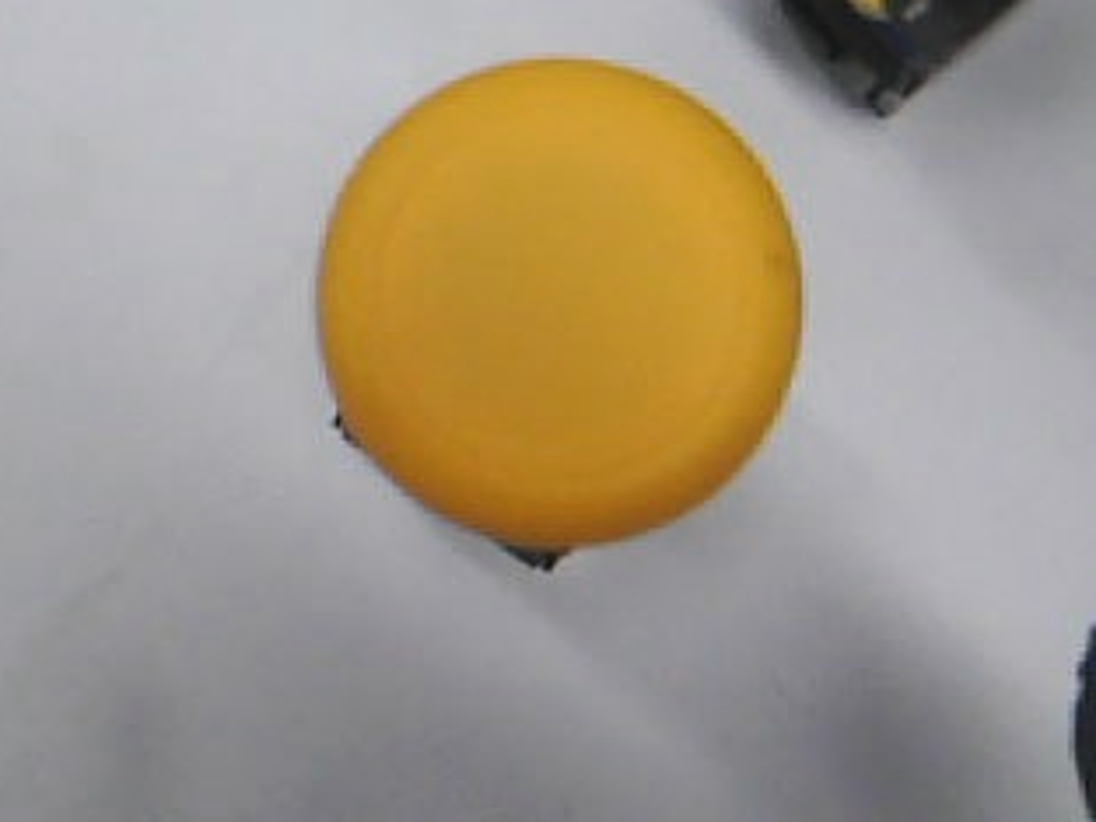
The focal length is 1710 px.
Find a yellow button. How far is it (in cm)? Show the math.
Location: (562, 250)
Edges: (560, 61), (560, 547)
Size in pixels = 547 - 61 = 486 px
True size: about 3.8 cm
Depth = focal length * true size / size in pixels = 1710 * 3.8 / 486 = 13.4 cm
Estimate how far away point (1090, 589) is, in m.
0.202
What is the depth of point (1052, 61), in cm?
21.1
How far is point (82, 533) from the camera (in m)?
0.202
